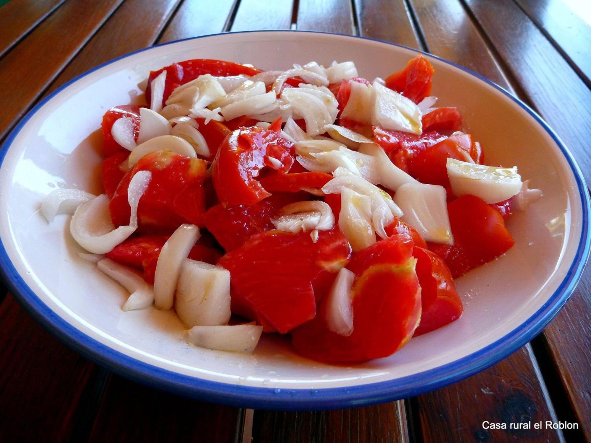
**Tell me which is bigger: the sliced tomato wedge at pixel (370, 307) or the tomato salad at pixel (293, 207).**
tomato salad

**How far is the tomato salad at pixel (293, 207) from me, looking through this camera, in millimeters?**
247

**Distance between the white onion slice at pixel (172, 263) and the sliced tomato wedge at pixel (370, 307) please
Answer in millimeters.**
81

